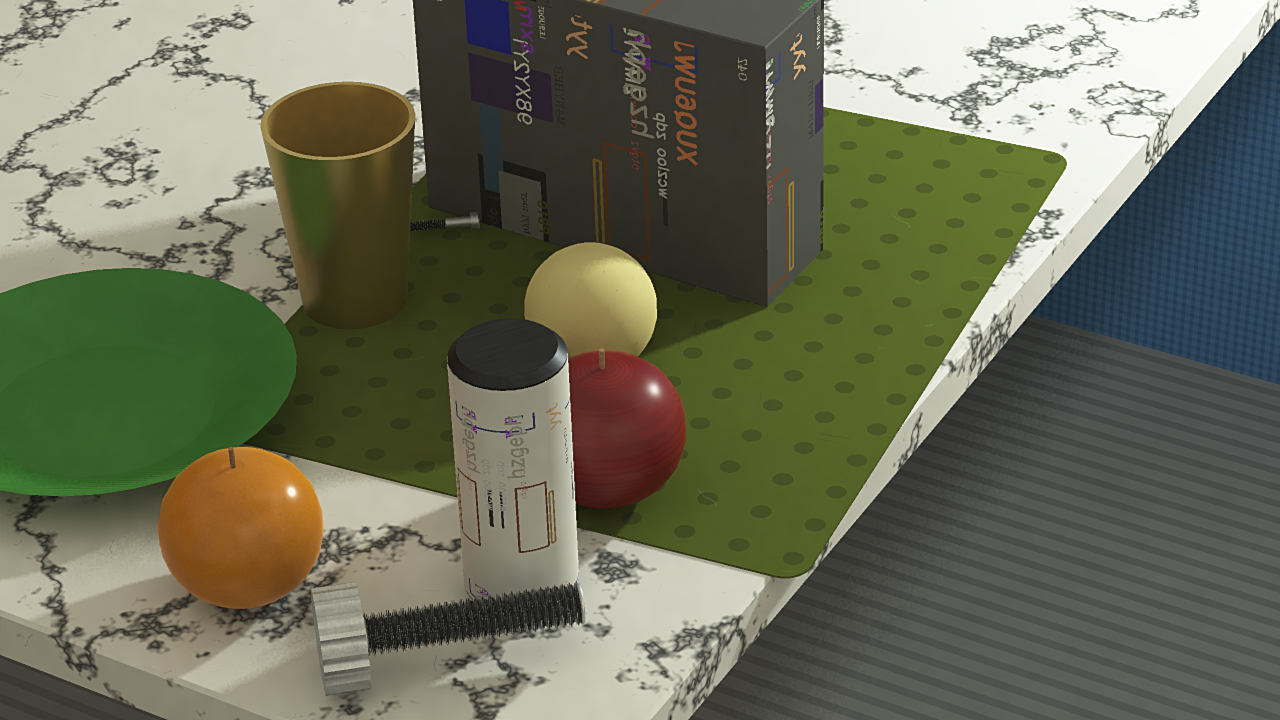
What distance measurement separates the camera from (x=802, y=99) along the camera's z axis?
1.639m

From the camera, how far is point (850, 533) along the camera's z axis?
2.828 m

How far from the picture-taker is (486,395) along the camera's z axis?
1.397 metres

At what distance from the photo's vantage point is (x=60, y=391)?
1620 mm

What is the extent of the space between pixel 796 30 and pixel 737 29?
32 millimetres

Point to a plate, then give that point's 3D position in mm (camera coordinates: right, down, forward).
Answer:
(131,377), at (-257, 9, 1629)

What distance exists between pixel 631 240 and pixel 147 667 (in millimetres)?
385

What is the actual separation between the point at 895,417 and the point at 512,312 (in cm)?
21.7

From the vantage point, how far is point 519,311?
1.675 metres

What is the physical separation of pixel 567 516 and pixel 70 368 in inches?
12.77

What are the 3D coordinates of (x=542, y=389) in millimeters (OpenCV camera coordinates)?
(-42, 13, 1400)

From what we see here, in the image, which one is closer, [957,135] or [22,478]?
[22,478]

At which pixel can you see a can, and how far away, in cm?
(513,457), 141.4 cm

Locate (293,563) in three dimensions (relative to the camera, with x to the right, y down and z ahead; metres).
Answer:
(-0.156, 0.092, 1.453)

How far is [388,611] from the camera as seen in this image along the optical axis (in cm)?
142.6

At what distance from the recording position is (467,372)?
140.0 centimetres

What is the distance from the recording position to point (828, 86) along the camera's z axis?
186.1 cm

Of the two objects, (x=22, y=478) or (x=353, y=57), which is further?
(x=353, y=57)

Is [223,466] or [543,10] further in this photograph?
[543,10]
